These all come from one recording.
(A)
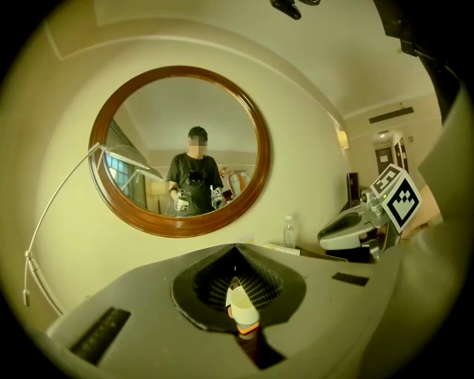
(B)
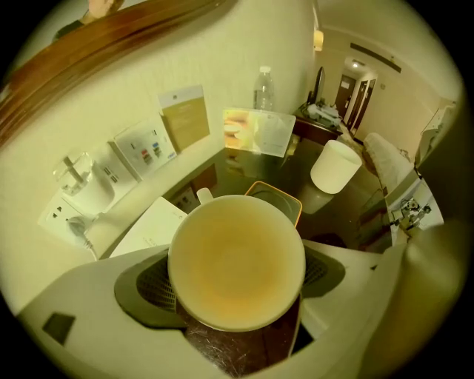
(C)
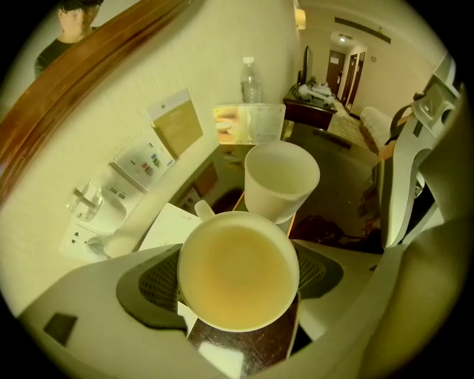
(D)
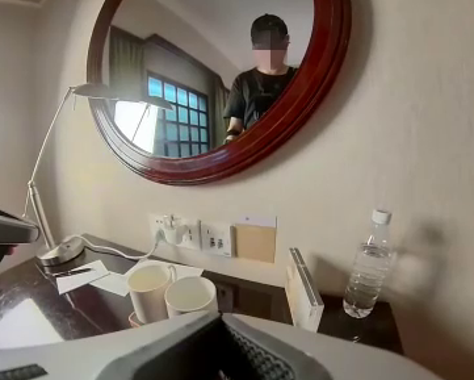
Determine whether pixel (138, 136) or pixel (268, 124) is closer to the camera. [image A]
Pixel (138, 136)

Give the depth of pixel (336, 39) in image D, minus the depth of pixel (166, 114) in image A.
-5.8 cm

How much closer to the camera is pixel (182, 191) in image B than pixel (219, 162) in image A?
21.4 cm

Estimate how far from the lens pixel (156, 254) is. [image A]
31.9 cm

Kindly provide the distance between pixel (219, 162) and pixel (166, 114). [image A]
28.9 cm

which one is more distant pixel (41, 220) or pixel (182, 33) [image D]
Pixel (41, 220)

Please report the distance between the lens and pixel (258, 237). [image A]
50.7 cm

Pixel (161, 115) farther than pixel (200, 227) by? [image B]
7.2 cm

